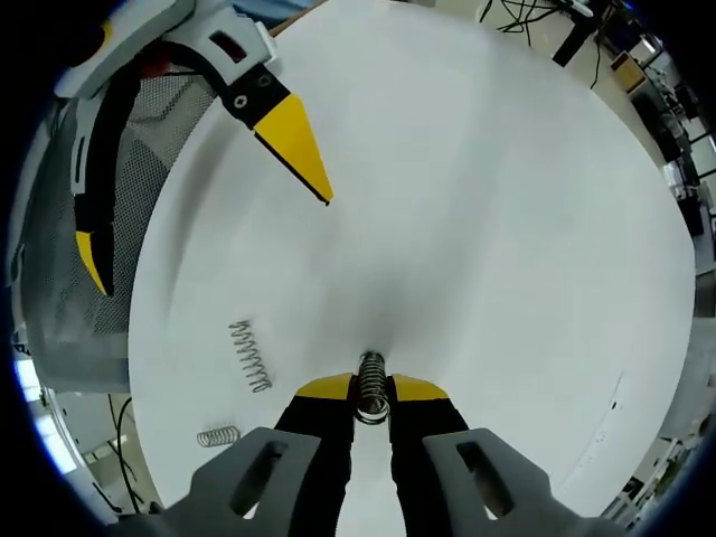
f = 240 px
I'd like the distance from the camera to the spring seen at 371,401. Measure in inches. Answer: 3.6
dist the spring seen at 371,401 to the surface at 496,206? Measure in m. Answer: 0.155
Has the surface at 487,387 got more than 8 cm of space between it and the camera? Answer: Yes.
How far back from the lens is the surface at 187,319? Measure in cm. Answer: 15.4
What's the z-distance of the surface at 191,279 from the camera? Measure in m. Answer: 0.156
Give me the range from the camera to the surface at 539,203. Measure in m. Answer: 0.154
